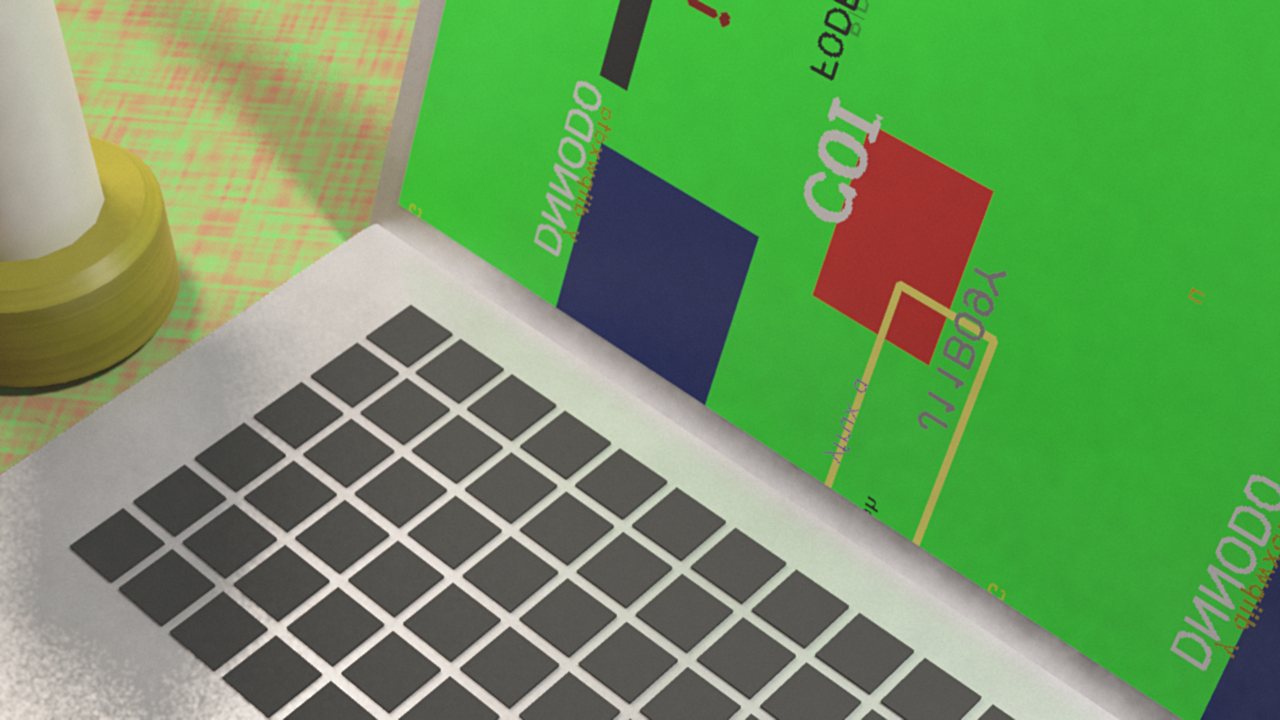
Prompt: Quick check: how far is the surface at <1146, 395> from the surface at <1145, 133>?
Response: 5.6 centimeters

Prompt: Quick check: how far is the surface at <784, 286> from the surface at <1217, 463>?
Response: 11.3 centimeters

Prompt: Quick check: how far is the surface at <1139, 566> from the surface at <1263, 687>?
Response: 3.6 centimeters

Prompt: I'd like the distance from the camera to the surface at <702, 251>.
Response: 53.3 centimeters

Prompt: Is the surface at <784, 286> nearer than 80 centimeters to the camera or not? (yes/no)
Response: Yes

